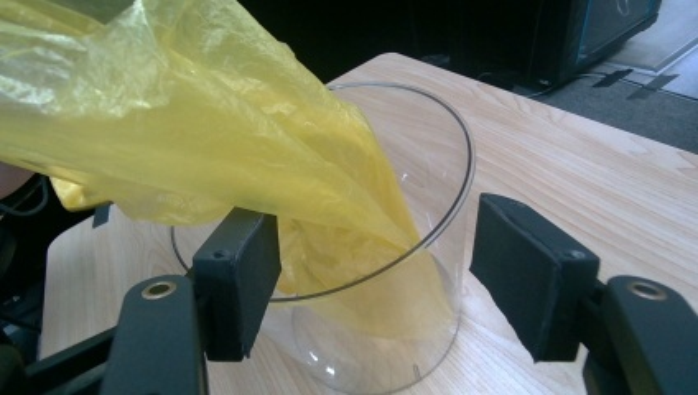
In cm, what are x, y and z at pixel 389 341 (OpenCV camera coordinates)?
(2.2, 7.4, 18.5)

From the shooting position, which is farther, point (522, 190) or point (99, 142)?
point (522, 190)

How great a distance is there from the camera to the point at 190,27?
94 mm

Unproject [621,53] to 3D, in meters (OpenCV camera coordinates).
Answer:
(1.155, -0.612, 1.493)

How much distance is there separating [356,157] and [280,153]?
4.9 cm

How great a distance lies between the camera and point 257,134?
0.09 meters

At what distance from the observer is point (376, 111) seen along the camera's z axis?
0.24 m

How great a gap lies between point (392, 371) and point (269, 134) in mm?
183

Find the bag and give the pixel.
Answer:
[204, 130]

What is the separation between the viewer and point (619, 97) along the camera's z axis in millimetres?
1312

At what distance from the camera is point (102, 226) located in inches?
18.72

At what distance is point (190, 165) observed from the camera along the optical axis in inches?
3.45

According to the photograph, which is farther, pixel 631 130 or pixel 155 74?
pixel 631 130

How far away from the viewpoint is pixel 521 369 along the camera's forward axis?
23.8 cm

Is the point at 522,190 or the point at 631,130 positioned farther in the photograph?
the point at 631,130

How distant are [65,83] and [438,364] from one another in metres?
0.26

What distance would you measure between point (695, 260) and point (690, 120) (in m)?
1.29

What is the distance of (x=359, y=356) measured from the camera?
7.63 inches
